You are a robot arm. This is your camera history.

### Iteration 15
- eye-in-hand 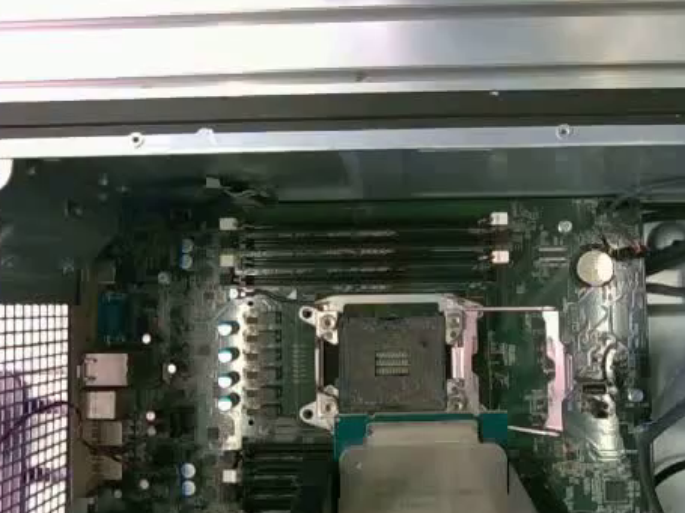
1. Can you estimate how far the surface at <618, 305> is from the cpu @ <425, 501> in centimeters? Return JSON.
{"value_cm": 21.9}

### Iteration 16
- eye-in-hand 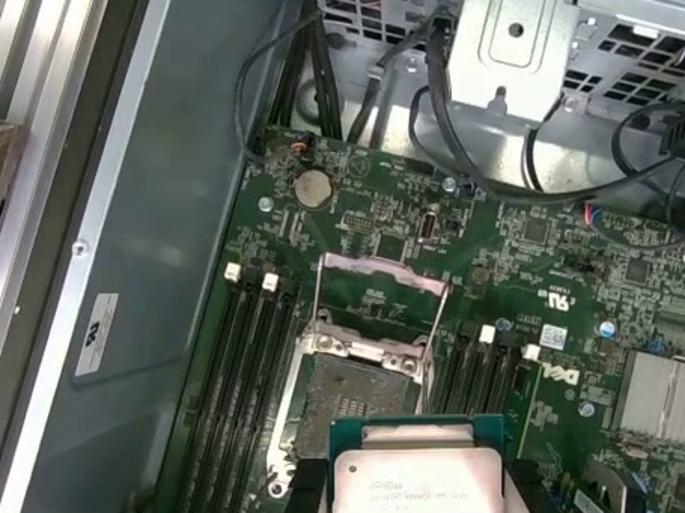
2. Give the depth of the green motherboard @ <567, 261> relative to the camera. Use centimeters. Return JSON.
{"value_cm": 31.4}

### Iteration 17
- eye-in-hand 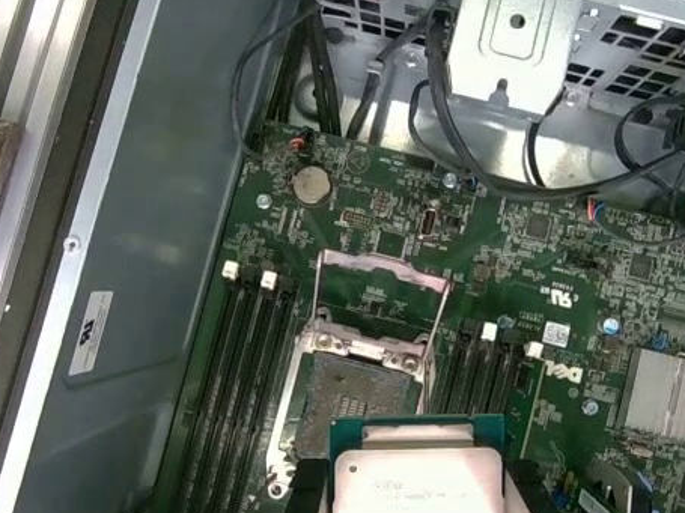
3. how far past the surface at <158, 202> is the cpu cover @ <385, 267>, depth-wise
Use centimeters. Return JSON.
{"value_cm": 8.6}
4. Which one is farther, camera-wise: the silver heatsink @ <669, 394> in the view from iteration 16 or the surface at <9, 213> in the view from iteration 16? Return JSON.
{"value": "surface at <9, 213> in the view from iteration 16"}
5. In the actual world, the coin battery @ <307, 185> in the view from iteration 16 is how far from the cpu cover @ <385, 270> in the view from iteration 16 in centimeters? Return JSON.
{"value_cm": 6.2}

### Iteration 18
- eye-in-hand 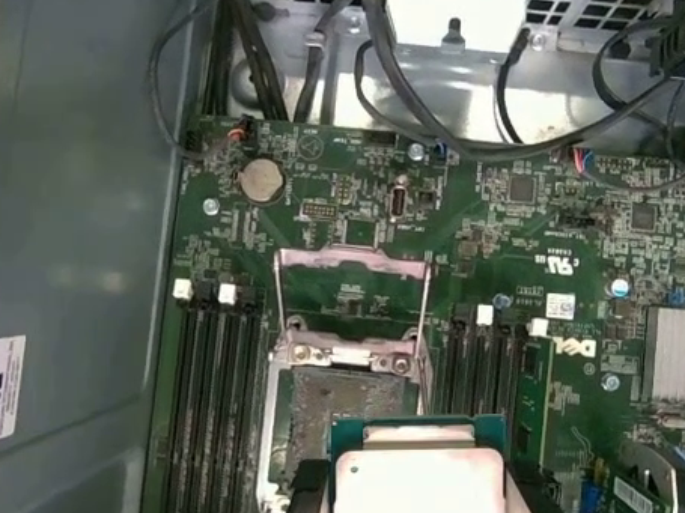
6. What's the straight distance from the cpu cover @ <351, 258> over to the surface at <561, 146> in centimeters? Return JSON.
{"value_cm": 11.1}
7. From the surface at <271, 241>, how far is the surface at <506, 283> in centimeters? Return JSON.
{"value_cm": 11.2}
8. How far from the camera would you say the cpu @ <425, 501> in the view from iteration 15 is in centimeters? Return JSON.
{"value_cm": 15.2}
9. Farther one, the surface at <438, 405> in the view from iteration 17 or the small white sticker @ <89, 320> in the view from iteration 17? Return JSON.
{"value": "surface at <438, 405> in the view from iteration 17"}
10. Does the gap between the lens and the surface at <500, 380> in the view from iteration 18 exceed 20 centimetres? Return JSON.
{"value": true}
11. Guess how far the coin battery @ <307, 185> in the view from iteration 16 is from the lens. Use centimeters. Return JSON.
{"value_cm": 32.4}
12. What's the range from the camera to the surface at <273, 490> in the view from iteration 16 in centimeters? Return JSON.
{"value_cm": 31.9}
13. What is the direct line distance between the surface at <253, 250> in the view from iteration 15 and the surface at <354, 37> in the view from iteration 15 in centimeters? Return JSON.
{"value_cm": 14.9}
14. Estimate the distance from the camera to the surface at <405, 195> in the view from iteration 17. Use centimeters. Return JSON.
{"value_cm": 32.0}
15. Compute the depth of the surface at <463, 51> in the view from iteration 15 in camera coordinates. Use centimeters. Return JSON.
{"value_cm": 36.3}
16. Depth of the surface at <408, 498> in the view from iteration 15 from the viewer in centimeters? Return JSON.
{"value_cm": 15.2}
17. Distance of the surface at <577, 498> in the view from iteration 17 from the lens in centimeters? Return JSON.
{"value_cm": 27.8}
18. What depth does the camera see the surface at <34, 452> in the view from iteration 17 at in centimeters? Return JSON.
{"value_cm": 18.0}
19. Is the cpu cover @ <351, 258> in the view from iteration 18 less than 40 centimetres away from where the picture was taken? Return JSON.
{"value": true}
